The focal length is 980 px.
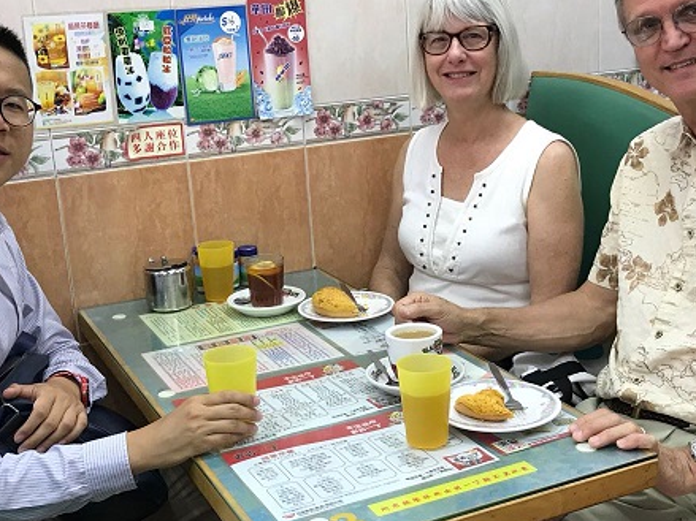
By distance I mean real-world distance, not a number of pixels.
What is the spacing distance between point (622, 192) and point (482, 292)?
0.44 m

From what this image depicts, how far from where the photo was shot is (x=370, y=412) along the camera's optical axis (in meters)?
1.46

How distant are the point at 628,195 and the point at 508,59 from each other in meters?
0.51

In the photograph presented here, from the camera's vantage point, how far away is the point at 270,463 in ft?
4.32

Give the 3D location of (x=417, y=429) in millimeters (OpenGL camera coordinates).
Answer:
(95, -231, -1325)

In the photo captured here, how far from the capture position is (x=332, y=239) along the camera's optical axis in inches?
94.3

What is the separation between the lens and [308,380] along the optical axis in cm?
160

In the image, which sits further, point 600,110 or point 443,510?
point 600,110

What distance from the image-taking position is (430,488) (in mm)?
1224

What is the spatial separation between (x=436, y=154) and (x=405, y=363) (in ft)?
3.10

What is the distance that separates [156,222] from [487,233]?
0.74 metres

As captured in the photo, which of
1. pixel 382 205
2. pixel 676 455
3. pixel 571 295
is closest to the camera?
pixel 676 455

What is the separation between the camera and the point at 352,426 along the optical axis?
142 centimetres

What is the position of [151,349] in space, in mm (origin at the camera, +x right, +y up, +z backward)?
(-366, -166, -1828)

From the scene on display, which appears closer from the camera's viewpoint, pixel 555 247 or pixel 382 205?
pixel 555 247

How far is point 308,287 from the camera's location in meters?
2.18

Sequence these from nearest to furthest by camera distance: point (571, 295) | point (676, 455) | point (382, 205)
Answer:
point (676, 455) → point (571, 295) → point (382, 205)

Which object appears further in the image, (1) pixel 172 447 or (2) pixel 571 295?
(2) pixel 571 295

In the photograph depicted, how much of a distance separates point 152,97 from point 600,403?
1.14 metres

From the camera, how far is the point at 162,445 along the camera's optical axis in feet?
4.46

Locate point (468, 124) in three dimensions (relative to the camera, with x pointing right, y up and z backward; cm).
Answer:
(27, 30, -215)

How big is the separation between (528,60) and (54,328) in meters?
1.37

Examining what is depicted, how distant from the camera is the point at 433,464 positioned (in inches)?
50.7
